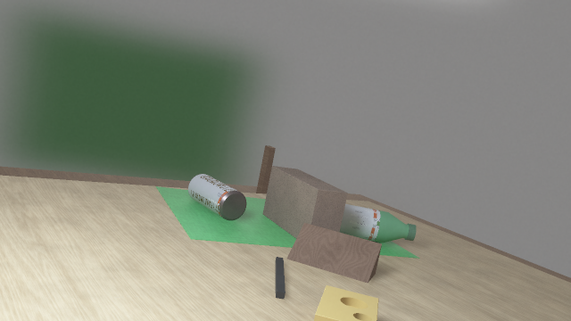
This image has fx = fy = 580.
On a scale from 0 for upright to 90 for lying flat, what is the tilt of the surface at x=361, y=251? 50 deg
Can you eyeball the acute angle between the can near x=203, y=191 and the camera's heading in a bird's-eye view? 36 deg
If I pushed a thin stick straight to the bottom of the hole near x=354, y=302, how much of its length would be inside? 1 cm
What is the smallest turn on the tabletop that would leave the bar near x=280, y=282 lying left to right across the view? 89 deg
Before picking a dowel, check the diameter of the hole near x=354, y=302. 3 cm
